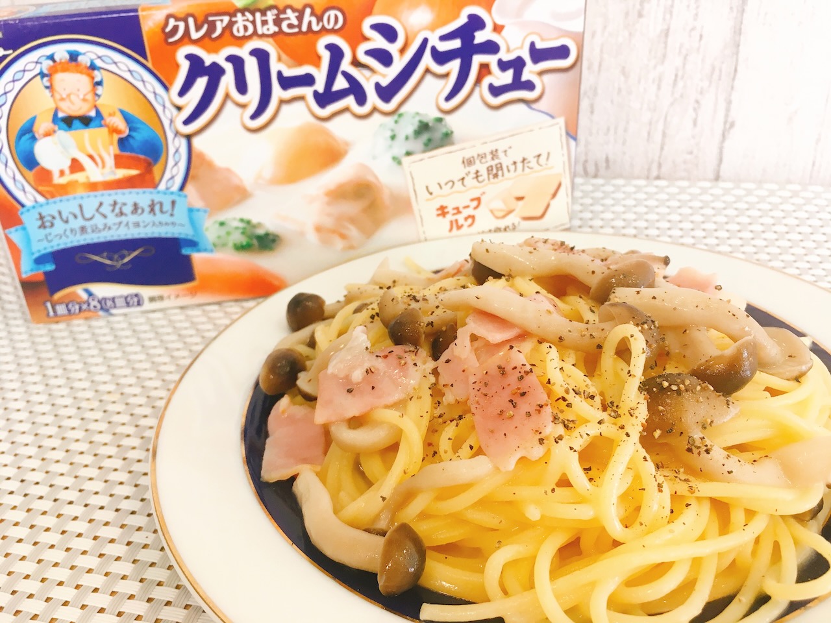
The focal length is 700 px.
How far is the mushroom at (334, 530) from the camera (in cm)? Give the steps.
Edge pixels: (292, 487), (378, 569)
Physical size ≈ 2.2 cm
Size in the image = √((378 - 292)² + (569 - 487)²) = 119 px
Depth = focal length × physical size / size in the image = 700 × 2.2 / 119 = 12.9 cm
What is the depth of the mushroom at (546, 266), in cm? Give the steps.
Edge pixels: (470, 251), (607, 271)
Physical size ≈ 3.1 cm
Size in the image = √((607 - 470)² + (271 - 251)²) = 138 px
Depth = focal length × physical size / size in the image = 700 × 3.1 / 138 = 15.7 cm
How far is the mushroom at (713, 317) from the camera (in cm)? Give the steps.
Edge pixels: (615, 288), (806, 372)
Physical size ≈ 4.1 cm
Size in the image = √((806 - 615)² + (372 - 288)²) = 209 px
Depth = focal length × physical size / size in the image = 700 × 4.1 / 209 = 13.7 cm
